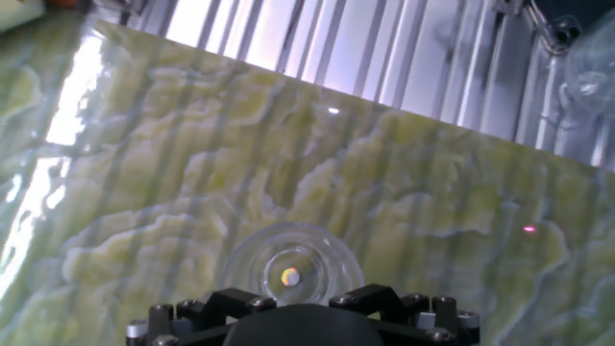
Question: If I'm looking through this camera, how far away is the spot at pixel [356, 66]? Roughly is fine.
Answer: 17in

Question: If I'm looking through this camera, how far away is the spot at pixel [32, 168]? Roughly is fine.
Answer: 16in

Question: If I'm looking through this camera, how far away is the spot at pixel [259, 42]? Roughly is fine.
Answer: 17in

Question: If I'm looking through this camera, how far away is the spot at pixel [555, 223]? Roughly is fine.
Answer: 16in

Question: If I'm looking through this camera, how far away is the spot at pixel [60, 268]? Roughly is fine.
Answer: 15in

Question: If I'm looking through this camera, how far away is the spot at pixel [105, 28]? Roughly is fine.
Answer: 17in

